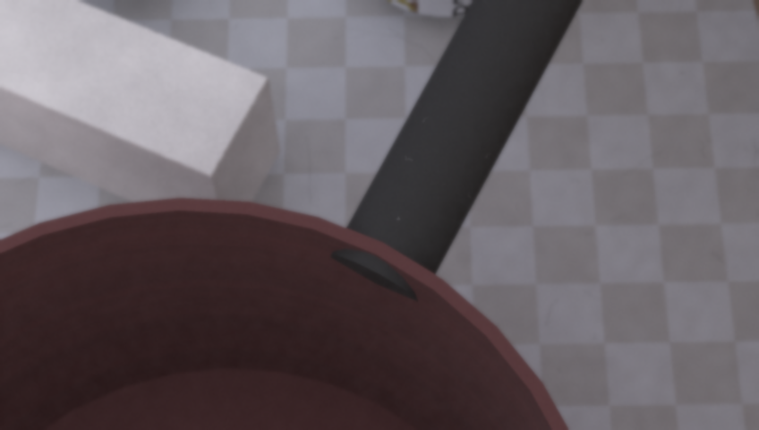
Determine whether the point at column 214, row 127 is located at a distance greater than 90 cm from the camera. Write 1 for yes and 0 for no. 0
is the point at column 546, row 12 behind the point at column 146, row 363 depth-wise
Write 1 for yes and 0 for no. 0
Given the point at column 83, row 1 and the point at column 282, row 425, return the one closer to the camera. The point at column 282, row 425.
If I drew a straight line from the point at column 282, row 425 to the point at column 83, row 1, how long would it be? 14.8 cm.
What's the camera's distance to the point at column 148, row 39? 39.4 cm.
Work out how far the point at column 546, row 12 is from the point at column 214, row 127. 10.1 cm.
